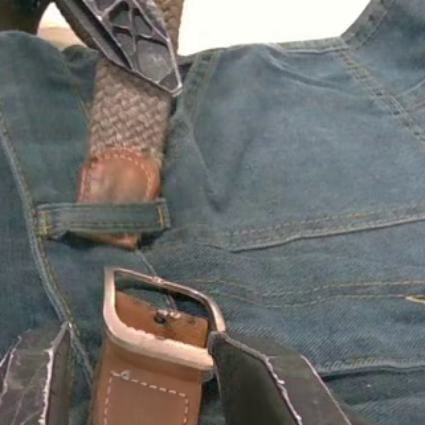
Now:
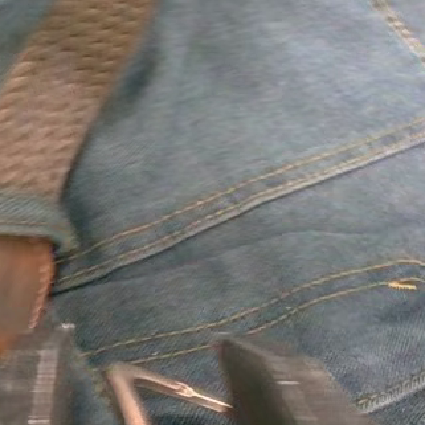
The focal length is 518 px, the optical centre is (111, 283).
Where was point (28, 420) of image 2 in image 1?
on the gripper
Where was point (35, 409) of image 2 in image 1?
on the gripper
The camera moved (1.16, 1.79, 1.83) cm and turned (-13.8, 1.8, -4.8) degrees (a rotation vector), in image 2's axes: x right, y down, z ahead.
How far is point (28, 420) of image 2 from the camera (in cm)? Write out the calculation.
Match in image 1: it moves with the camera, so can't triangulate
Depth by eye ≈ 6.8 cm
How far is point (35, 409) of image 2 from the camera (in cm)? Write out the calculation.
Match in image 1: it moves with the camera, so can't triangulate
Depth by eye ≈ 7.0 cm
